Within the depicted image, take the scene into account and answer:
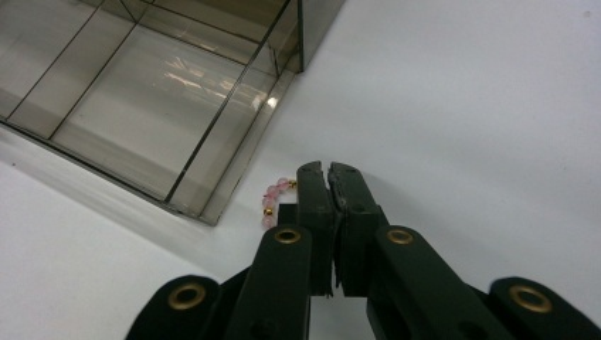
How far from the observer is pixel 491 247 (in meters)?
0.106

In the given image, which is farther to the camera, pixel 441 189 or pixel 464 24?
pixel 464 24

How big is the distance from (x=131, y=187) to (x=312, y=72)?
8.6 centimetres

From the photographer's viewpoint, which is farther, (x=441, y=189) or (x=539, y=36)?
(x=539, y=36)

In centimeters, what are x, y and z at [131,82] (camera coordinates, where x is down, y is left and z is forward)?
(-3.8, 7.3, 13.3)

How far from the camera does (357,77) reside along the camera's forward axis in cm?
13.1

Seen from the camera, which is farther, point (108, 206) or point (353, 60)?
point (353, 60)

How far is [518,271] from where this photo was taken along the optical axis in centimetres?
10.3

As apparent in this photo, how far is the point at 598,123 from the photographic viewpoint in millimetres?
121

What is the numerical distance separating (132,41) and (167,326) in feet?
0.453

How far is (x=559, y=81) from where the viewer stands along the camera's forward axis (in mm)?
128

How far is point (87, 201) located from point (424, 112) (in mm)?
135

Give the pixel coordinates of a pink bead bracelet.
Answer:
[272, 199]

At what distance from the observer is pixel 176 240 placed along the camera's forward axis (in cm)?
10.9

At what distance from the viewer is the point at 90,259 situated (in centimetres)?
10.7

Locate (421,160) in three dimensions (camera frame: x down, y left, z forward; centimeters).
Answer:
(-0.3, -4.6, 11.8)

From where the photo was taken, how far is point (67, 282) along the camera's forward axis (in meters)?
0.105

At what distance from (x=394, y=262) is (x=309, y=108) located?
0.082 m
